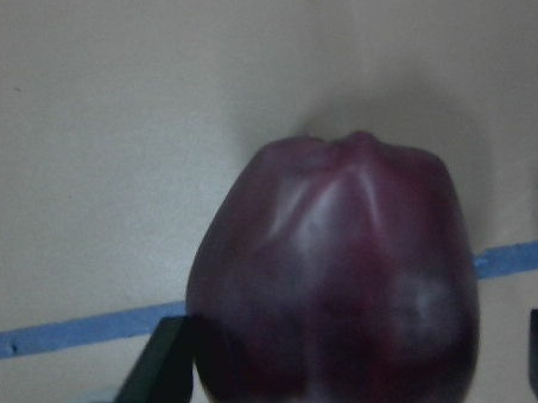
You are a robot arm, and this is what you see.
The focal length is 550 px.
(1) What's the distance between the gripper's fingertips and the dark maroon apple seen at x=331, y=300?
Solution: Around 3.1 centimeters to the dark maroon apple seen at x=331, y=300.
